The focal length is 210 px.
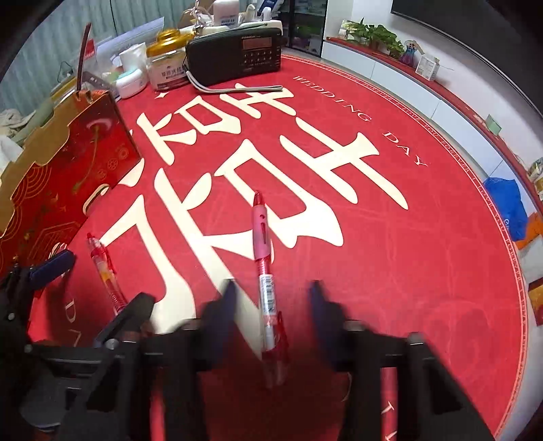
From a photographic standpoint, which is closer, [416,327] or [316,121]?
[416,327]

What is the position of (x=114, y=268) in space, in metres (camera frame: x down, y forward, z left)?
(0.029, 0.129, 0.126)

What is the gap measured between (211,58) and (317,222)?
0.292m

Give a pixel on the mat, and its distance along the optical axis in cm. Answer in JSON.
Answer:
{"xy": [407, 254], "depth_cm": 13.9}

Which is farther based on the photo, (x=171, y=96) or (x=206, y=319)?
(x=171, y=96)

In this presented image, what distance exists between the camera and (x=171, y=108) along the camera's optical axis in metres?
0.234

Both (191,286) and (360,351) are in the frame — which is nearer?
(360,351)

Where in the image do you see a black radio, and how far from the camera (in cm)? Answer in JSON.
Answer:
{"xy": [234, 54], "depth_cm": 23.3}

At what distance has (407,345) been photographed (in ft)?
0.212

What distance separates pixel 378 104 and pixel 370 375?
0.344 m

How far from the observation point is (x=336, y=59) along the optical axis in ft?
4.100

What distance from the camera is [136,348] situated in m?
0.061

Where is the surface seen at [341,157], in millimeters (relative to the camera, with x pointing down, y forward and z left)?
(-71, 184, -65)

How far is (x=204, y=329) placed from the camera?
8.1 cm

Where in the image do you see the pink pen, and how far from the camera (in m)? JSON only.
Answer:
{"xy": [261, 237], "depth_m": 0.137}

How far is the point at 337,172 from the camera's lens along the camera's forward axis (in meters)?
0.175

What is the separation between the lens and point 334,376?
0.102 metres

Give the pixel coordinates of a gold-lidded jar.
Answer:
(168, 64)

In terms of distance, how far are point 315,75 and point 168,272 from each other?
380 millimetres

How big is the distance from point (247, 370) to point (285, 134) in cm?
20.8

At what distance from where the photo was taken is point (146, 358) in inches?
2.51
